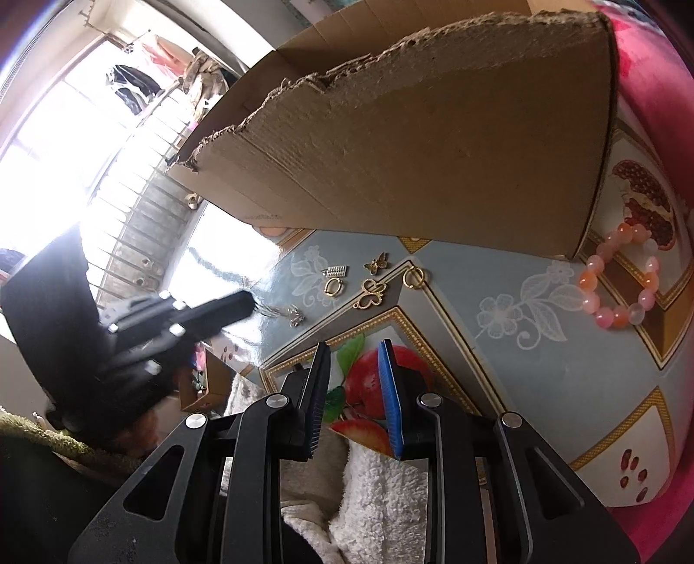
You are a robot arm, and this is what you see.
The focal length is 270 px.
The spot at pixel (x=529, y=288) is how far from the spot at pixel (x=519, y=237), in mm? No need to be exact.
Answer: 28 millimeters
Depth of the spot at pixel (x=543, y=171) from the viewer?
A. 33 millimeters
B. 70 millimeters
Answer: B. 70 millimeters
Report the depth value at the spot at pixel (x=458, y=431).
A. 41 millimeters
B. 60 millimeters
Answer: B. 60 millimeters
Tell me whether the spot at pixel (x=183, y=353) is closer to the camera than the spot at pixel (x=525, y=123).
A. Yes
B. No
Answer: B. No
